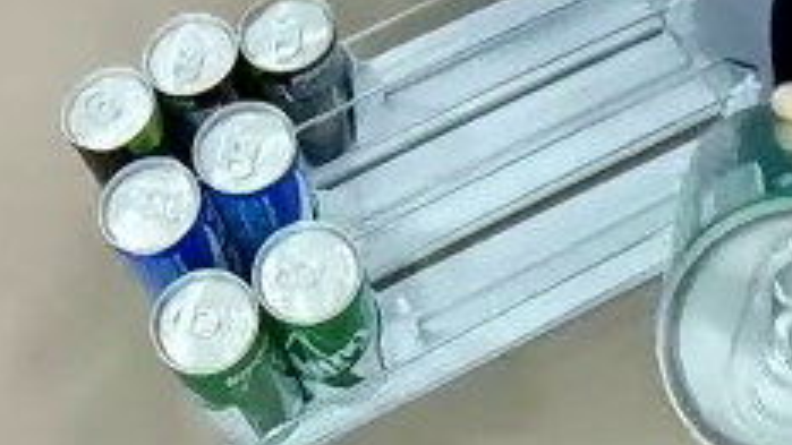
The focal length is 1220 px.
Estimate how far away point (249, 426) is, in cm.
61.7
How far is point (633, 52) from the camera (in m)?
0.753
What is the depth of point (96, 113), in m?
0.603
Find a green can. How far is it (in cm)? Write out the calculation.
Pixel: (209, 327)
Opposite edges: (181, 379), (269, 334)
Span in pixels = sqrt((269 - 181)^2 + (379 - 334)^2) = 99 px
Physical span ≈ 4.5 cm
Distance = focal length * physical span / span in pixels = 1220 * 4.5 / 99 = 55.5 cm
